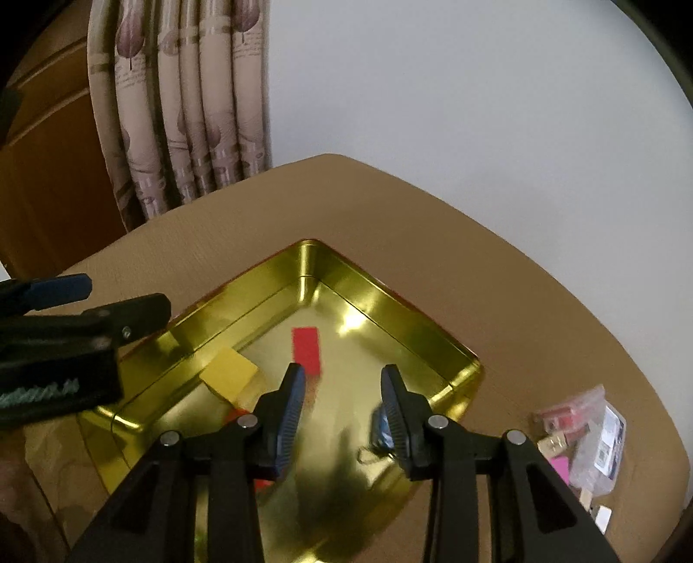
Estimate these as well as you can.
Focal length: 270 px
**Question:** Depth to the point at (330, 96), please. Give it in mm. Return JSON.
**Answer:** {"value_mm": 461}

**Question:** Camera distance of the point at (518, 401) in mm? Return JSON.
**Answer:** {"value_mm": 216}

**Question:** The point at (484, 351) to the point at (271, 496), how far in mm? Return JSON.
**Answer:** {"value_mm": 241}

**Question:** Is the point at (484, 351) or is the point at (467, 149) the farther one from the camera? Return JSON.
**Answer:** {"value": "point at (467, 149)"}

**Question:** Which one is closer to the lens, the point at (440, 263) or the point at (271, 496), in this image? Return JSON.
**Answer:** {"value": "point at (271, 496)"}

**Question:** The point at (179, 273) is how far from the camera in mm? Return JSON.
**Answer:** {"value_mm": 278}

